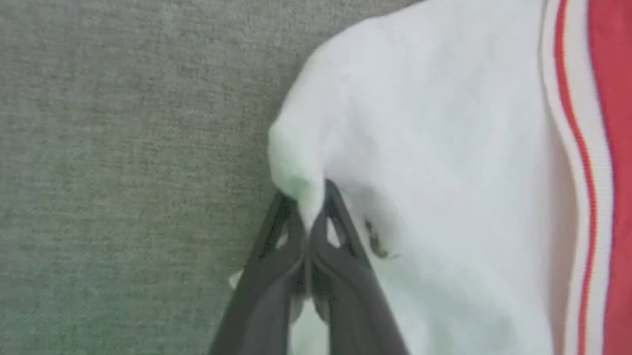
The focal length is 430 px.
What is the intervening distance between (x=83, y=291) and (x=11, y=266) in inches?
0.65

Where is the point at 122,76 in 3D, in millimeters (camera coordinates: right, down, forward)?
(-45, -24, 96)

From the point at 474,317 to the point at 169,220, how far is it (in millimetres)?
82

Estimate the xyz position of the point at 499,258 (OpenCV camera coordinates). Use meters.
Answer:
(0.050, 0.022, 0.120)

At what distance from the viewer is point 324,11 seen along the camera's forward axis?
110 mm

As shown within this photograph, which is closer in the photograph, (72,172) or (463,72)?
(72,172)

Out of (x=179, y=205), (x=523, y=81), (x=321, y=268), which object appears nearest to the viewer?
(x=321, y=268)

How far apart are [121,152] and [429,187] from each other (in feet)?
0.25

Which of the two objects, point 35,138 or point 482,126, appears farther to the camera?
point 482,126

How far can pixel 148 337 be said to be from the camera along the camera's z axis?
0.333 feet

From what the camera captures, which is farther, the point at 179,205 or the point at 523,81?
the point at 523,81

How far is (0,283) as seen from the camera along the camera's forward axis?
92 millimetres

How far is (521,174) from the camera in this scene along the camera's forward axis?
4.88 inches

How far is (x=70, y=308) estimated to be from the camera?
0.10 metres

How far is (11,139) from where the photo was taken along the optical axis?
91 mm

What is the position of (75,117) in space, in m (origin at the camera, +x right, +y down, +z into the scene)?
(-0.055, -0.014, 0.094)

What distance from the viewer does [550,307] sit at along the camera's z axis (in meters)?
0.13

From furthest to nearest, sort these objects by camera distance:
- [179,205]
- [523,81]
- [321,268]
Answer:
1. [523,81]
2. [179,205]
3. [321,268]

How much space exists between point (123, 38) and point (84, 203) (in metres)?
0.04

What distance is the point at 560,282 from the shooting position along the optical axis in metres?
0.13

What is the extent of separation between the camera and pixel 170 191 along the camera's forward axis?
0.330 feet

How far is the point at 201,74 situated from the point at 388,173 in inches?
2.03
